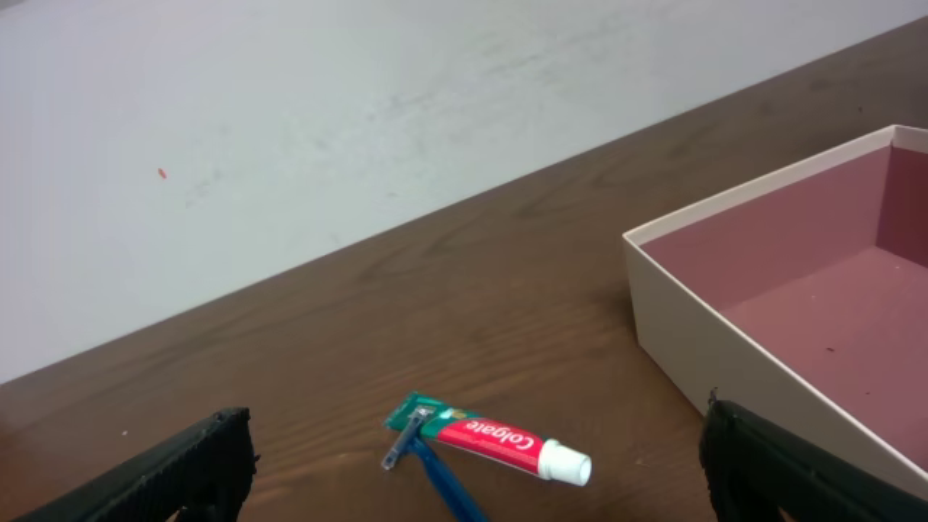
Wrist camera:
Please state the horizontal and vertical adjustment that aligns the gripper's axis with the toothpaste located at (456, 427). The alignment correction needed for the toothpaste located at (456, 427) in the gripper frame is 0.7 cm to the left and 14.9 cm down.
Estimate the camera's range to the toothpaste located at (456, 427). From the look of it, the toothpaste located at (456, 427) is 29.4 cm from the camera.
